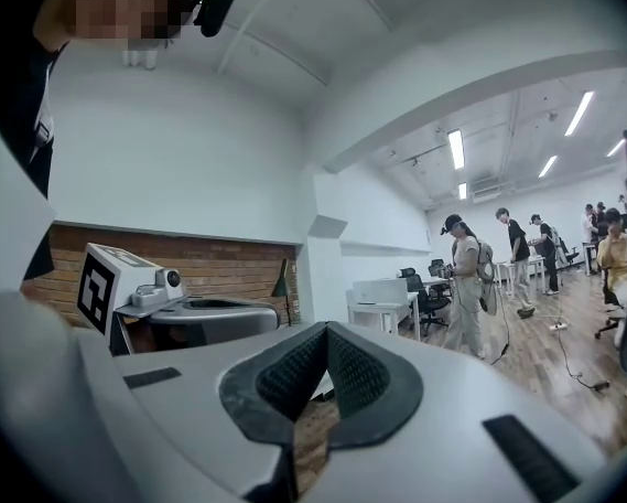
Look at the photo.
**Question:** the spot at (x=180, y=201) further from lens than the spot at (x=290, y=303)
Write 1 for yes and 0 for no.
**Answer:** 0

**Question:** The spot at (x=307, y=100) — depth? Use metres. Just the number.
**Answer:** 1.59

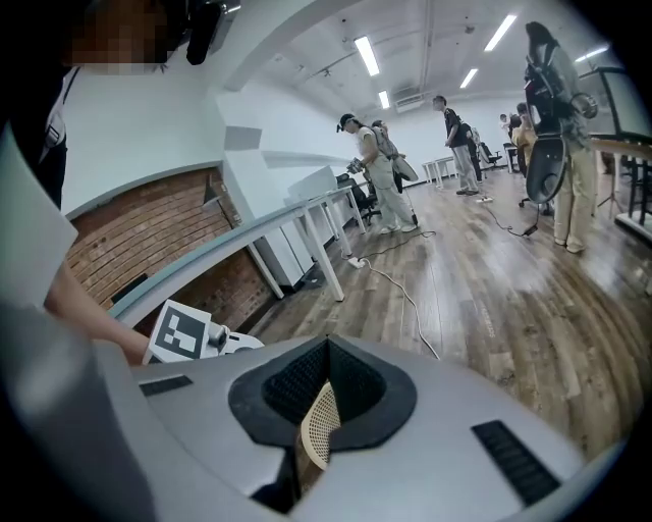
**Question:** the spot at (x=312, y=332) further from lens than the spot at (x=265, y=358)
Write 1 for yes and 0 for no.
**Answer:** 1

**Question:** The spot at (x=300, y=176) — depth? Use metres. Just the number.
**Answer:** 2.16

